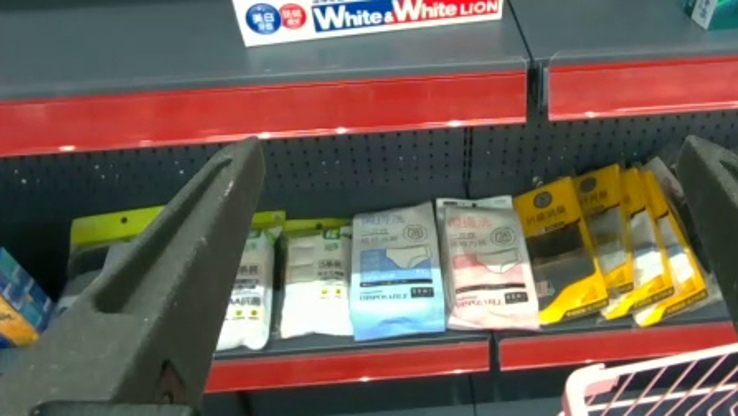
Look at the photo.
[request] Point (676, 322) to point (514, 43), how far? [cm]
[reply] 50.3 cm.
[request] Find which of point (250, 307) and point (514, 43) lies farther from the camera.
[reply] Point (250, 307).
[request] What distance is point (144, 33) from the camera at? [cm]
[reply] 45.3 cm.
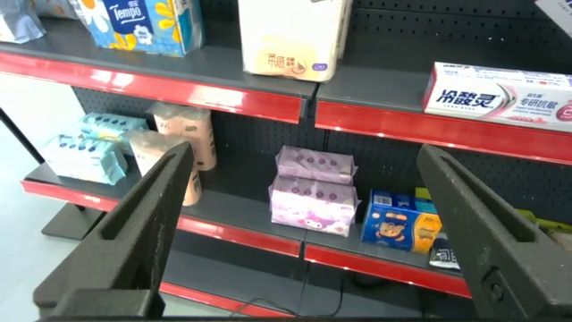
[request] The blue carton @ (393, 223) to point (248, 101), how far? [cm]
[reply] 41.8 cm.
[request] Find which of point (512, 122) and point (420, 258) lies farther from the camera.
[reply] Point (420, 258).
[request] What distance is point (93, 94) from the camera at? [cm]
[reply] 94.6 cm.
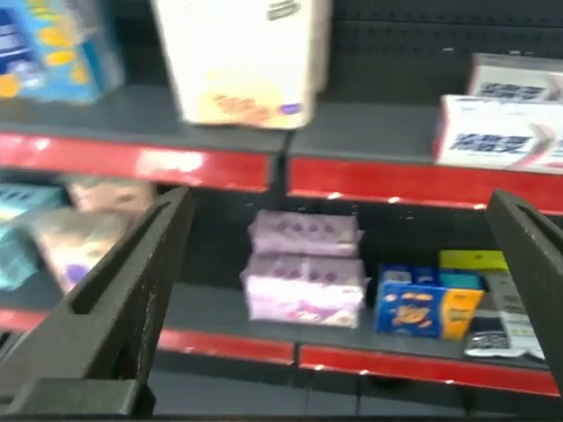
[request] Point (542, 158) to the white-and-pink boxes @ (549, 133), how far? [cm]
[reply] 2.8 cm.
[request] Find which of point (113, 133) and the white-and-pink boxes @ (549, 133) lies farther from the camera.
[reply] Point (113, 133).
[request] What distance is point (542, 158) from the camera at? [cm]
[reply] 35.8 cm.
